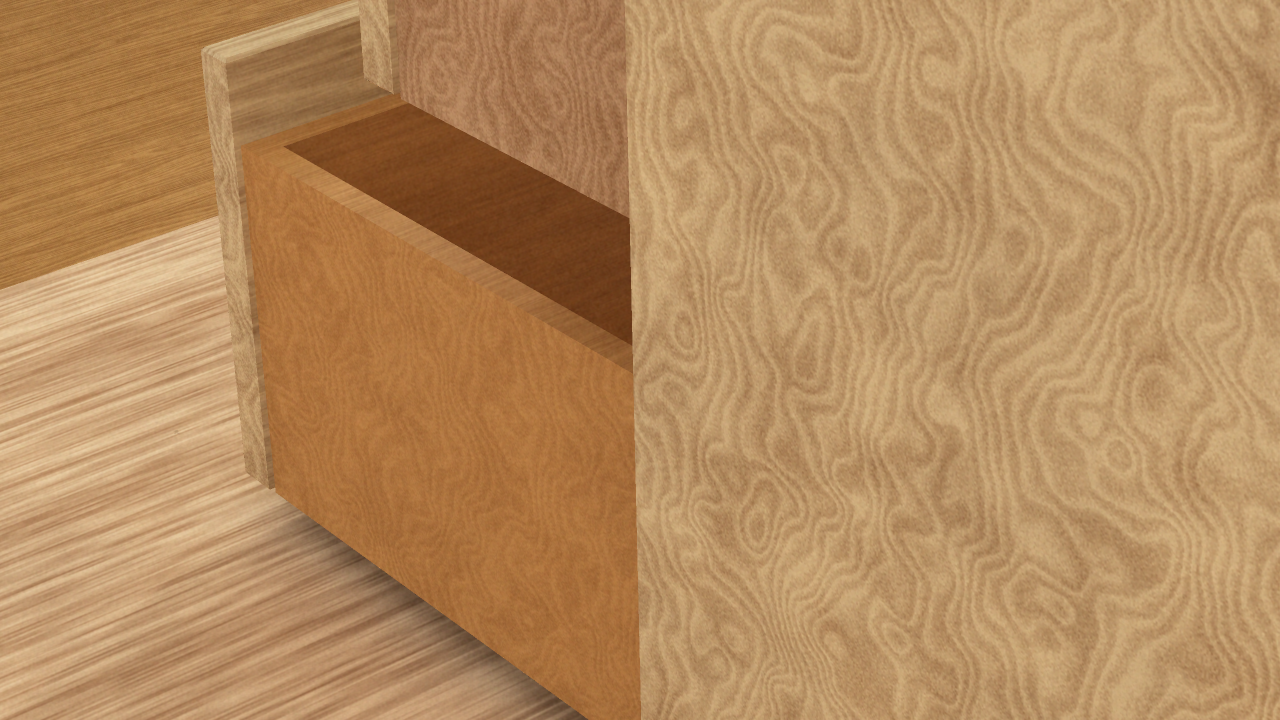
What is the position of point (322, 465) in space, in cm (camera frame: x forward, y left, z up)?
(74.2, 8.6, -2.9)

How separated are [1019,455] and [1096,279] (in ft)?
0.144

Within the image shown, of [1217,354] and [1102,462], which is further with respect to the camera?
[1102,462]

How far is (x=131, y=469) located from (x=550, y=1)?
278 millimetres

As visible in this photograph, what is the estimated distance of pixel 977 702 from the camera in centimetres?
52.0

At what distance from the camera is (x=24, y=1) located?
3.064 metres

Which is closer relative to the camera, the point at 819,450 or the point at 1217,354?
the point at 1217,354

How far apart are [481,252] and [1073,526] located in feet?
1.065

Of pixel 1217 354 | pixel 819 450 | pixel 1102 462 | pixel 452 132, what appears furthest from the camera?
pixel 452 132

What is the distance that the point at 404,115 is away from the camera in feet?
2.423

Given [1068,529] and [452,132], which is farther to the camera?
[452,132]

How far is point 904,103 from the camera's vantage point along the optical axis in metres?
0.478

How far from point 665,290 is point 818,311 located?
47 millimetres

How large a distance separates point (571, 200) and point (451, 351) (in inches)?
5.28

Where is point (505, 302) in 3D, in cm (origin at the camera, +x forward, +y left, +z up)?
(64.1, 3.2, 1.3)

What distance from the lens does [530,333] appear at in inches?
25.07

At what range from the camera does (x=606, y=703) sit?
66.7 centimetres

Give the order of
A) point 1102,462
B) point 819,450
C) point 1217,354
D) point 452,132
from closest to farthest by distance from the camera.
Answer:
point 1217,354, point 1102,462, point 819,450, point 452,132

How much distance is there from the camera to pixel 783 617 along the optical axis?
0.560 metres

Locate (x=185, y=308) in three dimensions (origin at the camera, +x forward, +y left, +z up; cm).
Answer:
(89.0, 14.8, 1.7)

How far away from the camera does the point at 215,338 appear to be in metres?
0.872

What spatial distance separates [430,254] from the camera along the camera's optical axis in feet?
2.168

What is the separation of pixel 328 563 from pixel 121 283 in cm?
18.8
